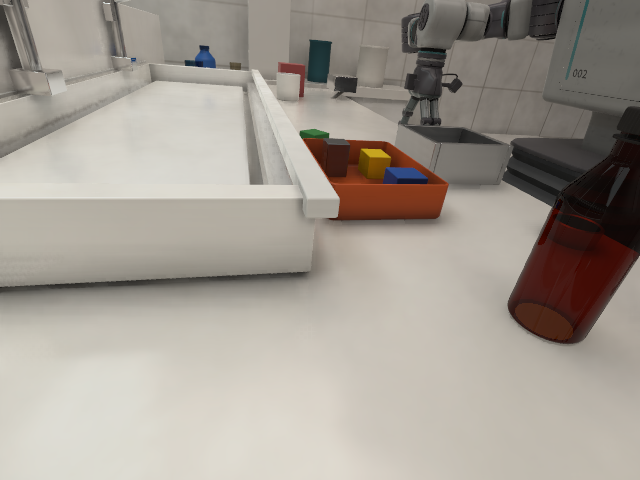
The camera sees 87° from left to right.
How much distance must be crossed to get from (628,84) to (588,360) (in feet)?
2.166

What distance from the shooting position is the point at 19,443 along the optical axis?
170mm

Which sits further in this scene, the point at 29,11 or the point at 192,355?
the point at 29,11

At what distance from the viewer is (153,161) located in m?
0.481

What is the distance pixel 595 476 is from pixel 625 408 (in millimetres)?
67

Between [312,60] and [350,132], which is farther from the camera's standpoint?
[312,60]

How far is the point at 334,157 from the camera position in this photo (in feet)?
1.756

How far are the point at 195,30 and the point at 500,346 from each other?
210.3cm

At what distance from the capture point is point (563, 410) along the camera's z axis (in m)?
0.214

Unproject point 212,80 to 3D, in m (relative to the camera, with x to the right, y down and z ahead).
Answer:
(-0.425, -0.631, 1.328)

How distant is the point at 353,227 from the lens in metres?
0.411

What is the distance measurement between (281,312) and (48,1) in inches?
31.31

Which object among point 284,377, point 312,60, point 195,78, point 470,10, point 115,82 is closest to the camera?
point 284,377

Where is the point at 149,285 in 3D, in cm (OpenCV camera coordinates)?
(-14.4, 3.9, 28.5)

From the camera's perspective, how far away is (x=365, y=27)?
6.384ft

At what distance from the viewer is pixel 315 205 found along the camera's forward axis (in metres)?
0.262

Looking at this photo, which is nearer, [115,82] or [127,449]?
[127,449]

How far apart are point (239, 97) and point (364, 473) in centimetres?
111.9

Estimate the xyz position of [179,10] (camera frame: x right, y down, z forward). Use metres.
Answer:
(-0.725, -1.185, 1.734)

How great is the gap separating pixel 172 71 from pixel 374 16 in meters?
1.260

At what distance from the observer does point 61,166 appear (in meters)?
0.434

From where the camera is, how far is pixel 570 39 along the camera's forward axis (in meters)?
0.730

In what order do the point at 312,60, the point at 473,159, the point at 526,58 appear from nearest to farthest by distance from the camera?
the point at 473,159 < the point at 312,60 < the point at 526,58
